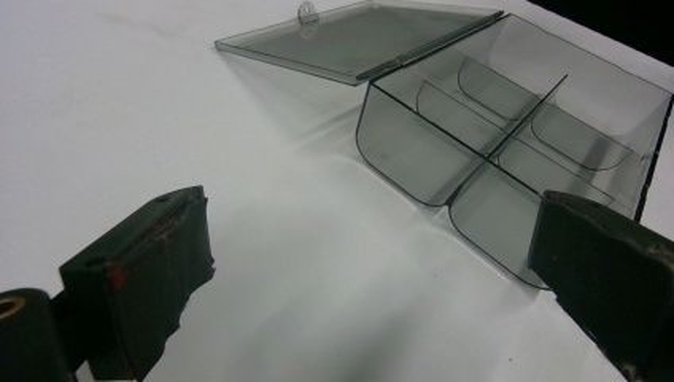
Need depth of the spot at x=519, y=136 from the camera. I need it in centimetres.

23.3

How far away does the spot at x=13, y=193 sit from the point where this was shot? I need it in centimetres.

13.9

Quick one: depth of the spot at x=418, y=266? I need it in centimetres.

15.3

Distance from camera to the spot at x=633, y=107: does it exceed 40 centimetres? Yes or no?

No

